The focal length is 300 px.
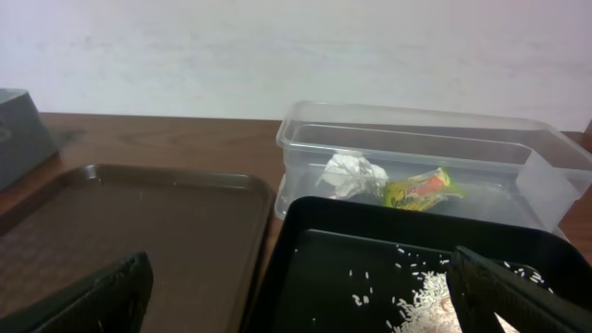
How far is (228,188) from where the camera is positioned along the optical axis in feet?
1.35

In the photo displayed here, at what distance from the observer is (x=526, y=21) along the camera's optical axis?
50.8 centimetres

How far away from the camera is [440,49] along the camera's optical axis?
0.54m

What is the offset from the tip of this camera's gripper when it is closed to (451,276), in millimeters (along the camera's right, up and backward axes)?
(50, 0, 1)

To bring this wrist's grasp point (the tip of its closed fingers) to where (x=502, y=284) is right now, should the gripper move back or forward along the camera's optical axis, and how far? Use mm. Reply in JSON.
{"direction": "back", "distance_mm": 24}

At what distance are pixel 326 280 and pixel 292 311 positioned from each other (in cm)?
4.6

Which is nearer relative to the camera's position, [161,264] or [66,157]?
[161,264]

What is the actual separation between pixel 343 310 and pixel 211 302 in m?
0.12

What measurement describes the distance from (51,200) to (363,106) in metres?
0.42

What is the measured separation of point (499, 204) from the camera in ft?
1.15

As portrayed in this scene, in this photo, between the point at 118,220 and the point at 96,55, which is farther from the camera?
the point at 96,55

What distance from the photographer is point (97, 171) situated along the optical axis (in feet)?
1.40

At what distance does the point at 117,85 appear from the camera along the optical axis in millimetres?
603

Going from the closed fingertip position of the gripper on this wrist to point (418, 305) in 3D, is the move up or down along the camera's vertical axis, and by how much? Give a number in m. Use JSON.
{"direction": "down", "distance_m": 0.090}

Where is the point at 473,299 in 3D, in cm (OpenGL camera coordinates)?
(5.0, -3.7, -8.2)

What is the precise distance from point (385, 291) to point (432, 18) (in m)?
0.47

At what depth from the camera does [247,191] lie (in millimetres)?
406

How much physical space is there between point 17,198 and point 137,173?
147mm

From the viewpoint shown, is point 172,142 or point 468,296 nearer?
point 468,296

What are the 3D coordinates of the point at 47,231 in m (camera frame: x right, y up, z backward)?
(-0.278, -0.075, -0.336)

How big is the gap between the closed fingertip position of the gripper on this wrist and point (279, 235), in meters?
0.19

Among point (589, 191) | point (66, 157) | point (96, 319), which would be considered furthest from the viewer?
point (66, 157)

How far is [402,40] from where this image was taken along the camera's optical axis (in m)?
0.53

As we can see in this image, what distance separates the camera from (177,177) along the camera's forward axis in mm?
422

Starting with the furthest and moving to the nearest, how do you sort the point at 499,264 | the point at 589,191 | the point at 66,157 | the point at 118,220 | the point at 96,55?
1. the point at 96,55
2. the point at 66,157
3. the point at 589,191
4. the point at 118,220
5. the point at 499,264

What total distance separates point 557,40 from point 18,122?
874 millimetres

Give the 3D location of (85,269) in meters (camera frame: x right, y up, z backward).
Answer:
(-0.204, -0.103, -0.292)
